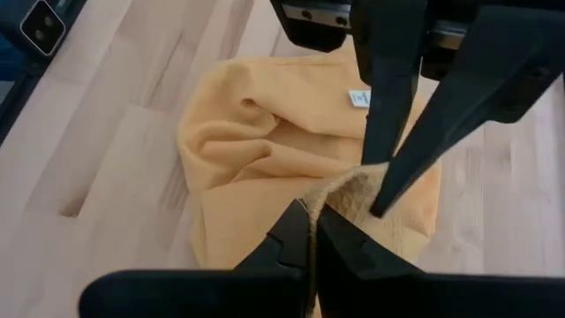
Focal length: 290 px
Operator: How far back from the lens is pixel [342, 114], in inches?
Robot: approximately 14.7 inches
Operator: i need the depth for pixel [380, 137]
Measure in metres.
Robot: approximately 0.106 metres
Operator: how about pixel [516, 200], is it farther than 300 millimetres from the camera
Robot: yes
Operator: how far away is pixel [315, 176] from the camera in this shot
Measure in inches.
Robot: approximately 13.5 inches
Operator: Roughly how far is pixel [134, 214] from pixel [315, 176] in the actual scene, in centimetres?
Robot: approximately 19.9 centimetres
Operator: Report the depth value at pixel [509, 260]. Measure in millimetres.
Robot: approximately 375 millimetres
